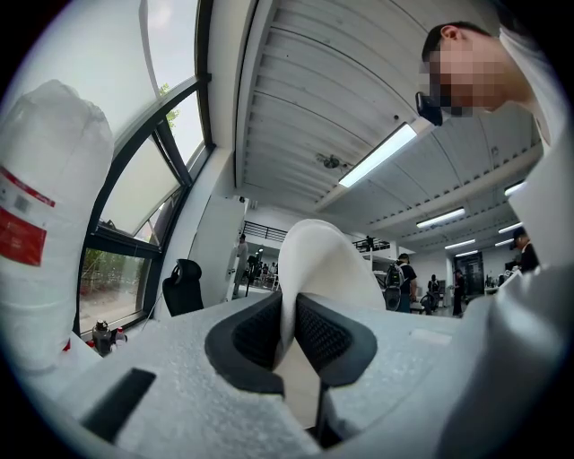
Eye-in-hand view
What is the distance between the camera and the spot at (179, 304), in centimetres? It's roughly 64.0 centimetres from the lens.
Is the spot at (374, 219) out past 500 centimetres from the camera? no
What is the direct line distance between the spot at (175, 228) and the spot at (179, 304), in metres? Close to 0.907 metres.
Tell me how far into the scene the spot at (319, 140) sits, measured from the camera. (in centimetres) That's 168.0 centimetres.
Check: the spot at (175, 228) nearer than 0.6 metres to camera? no
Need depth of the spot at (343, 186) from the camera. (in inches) That's 91.1 inches.
